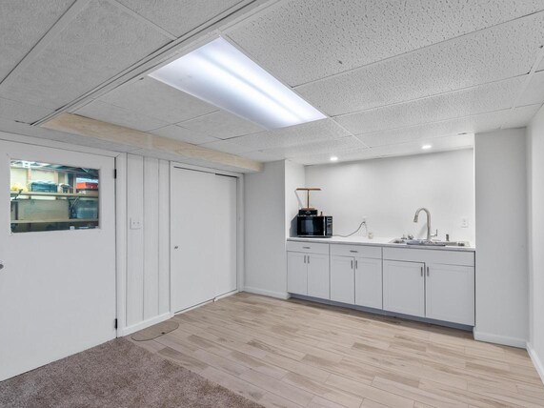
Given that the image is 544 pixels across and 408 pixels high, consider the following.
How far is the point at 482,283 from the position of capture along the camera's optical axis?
9.73 ft

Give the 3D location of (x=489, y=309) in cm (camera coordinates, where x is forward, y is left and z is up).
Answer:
(292, -233, -113)

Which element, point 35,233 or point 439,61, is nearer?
point 439,61

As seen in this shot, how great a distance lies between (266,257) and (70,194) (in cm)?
284

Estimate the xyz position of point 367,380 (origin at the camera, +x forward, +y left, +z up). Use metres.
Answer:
(2.31, -0.80, -1.48)

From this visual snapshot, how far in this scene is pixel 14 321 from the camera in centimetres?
249

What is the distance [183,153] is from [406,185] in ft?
10.4

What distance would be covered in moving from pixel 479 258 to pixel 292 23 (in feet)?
10.2

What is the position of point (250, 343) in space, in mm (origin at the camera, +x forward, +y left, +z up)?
(3008, 230, -1497)

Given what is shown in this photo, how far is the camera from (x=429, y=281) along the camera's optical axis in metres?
3.33

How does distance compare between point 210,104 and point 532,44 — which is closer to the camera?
point 532,44

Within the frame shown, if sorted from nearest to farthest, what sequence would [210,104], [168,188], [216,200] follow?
[210,104] < [168,188] < [216,200]

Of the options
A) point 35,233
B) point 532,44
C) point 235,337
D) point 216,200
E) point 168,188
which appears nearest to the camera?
point 532,44

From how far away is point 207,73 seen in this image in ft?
5.90

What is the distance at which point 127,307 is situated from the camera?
130 inches

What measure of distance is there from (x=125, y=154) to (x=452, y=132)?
3638mm

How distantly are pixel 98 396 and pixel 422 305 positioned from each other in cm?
341

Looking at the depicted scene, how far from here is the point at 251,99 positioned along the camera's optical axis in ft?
7.26

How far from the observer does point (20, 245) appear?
2.53 m

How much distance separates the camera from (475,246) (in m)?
3.01

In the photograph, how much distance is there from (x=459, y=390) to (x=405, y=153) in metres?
2.86

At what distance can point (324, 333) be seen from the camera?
322 centimetres
